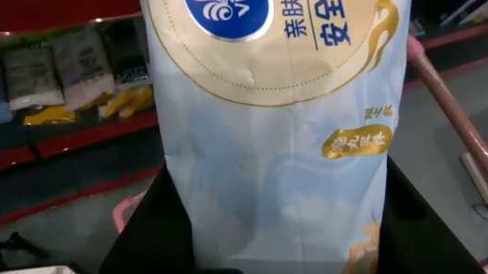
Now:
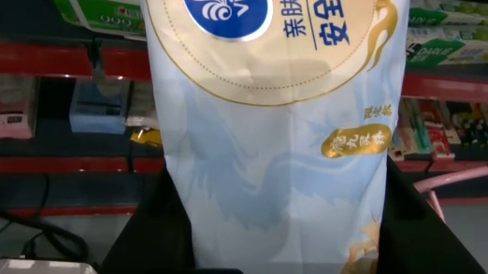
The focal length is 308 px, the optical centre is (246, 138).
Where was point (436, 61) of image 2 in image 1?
out of view
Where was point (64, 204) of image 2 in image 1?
out of view
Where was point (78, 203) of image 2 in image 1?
[6, 210]
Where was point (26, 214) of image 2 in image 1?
out of view
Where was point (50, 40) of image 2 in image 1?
out of view
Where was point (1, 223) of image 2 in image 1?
out of view
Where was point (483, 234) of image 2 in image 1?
[406, 118]
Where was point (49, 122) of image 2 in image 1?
out of view
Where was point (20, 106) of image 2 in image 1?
out of view
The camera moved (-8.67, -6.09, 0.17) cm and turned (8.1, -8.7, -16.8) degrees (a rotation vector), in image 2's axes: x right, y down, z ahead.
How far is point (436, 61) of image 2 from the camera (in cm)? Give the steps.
In image 1: out of view, so can't triangulate
Depth ~ 46.5 cm
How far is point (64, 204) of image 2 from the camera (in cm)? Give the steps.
In image 1: out of view, so can't triangulate
Depth ~ 104.3 cm
